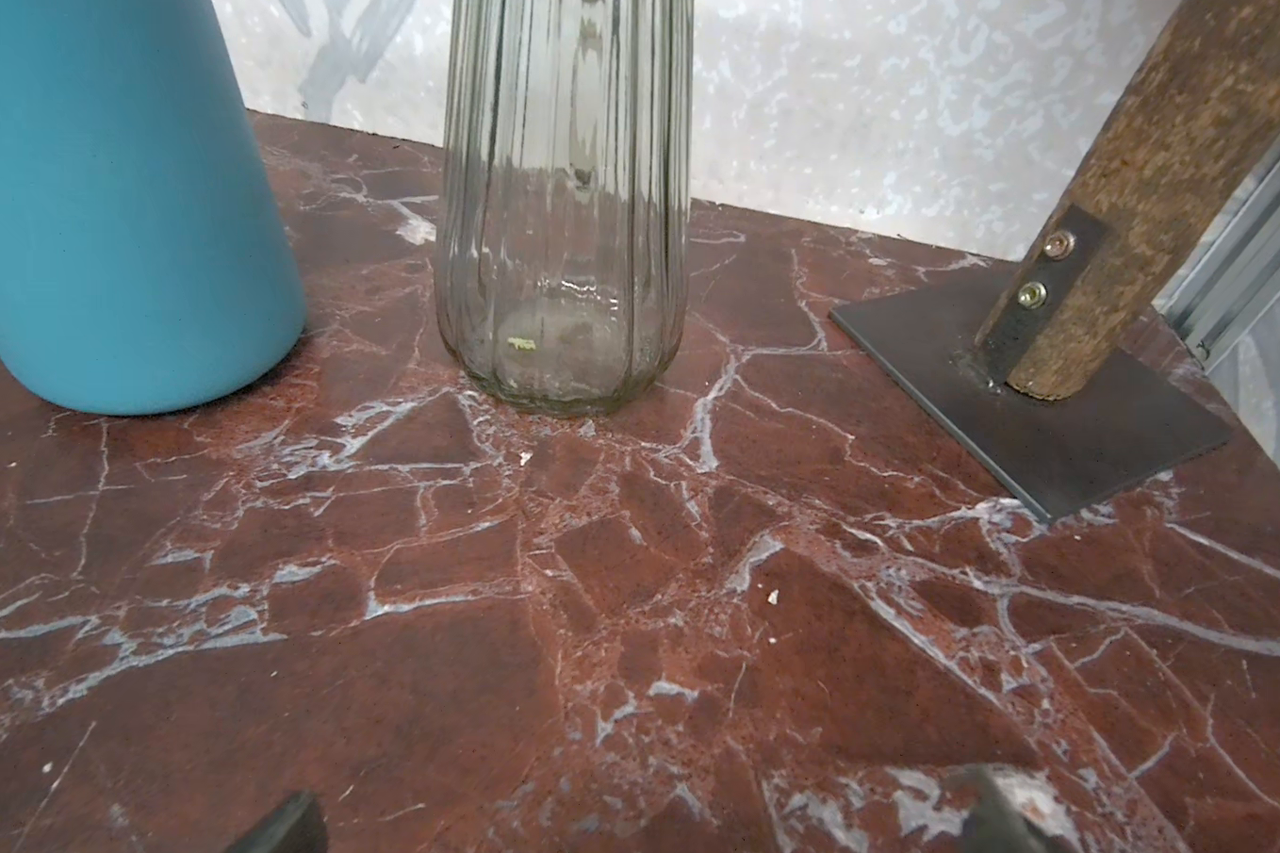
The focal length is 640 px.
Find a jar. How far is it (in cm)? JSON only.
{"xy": [568, 78], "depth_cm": 18.1}
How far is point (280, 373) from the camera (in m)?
0.256
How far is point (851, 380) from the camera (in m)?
0.306
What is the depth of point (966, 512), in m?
0.258
